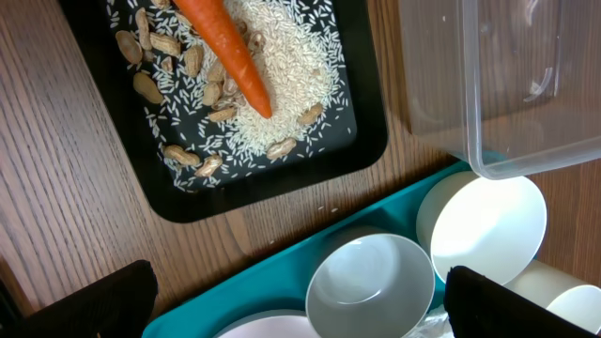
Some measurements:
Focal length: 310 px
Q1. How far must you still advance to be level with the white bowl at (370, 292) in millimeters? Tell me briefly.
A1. 159 mm in the pointing direction.

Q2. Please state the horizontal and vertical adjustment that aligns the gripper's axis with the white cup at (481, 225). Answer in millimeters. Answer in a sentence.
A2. The gripper should go 191 mm right and 123 mm down.

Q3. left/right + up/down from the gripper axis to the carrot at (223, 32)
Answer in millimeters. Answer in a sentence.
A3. The sideways and vertical offset from the gripper's axis to the carrot at (223, 32) is 51 mm left and 65 mm up.

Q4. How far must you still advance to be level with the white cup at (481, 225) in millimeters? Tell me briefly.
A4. 192 mm in the pointing direction.

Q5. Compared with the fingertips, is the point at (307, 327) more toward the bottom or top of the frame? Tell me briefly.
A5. The point at (307, 327) is nearer the bottom of the frame than the fingertips.

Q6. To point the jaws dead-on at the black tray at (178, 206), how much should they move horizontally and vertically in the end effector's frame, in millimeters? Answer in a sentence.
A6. Go 97 mm left and 61 mm down.

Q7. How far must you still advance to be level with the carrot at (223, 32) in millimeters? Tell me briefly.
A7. 152 mm in the pointing direction.

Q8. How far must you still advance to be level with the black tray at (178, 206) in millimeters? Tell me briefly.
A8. 134 mm in the pointing direction.

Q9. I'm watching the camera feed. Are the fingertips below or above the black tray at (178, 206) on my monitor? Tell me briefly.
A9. In the photo, the fingertips are below the black tray at (178, 206).

